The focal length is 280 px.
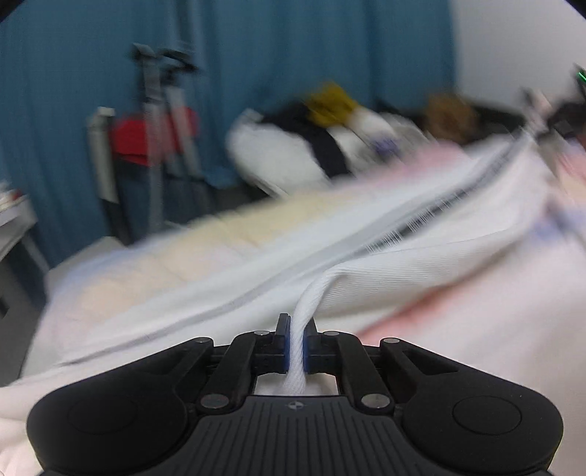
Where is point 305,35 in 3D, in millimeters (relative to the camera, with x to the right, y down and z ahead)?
(62, -1116, 1201)

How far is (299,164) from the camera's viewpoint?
95.9cm

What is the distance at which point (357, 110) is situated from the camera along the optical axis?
1083 millimetres

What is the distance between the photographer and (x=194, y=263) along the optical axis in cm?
32.1

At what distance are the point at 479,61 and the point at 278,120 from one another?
154.9cm

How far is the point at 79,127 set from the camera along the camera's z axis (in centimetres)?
95.6

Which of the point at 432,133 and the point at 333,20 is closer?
the point at 333,20

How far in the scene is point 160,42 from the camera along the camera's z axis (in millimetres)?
963

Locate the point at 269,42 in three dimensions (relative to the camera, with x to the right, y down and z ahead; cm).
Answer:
(-12.7, -102.9, 116.5)

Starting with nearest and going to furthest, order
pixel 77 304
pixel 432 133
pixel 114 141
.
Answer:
pixel 77 304
pixel 114 141
pixel 432 133

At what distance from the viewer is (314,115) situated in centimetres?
113.7

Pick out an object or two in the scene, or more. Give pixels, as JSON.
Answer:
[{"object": "zip", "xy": [433, 209]}, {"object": "white garment", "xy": [422, 264]}]

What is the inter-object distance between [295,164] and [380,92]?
3.223 feet

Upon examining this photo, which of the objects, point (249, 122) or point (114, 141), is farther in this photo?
point (249, 122)

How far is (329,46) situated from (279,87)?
398 mm

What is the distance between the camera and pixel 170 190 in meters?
1.263

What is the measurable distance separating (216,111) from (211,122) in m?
0.062

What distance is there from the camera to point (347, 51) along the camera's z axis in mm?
1312
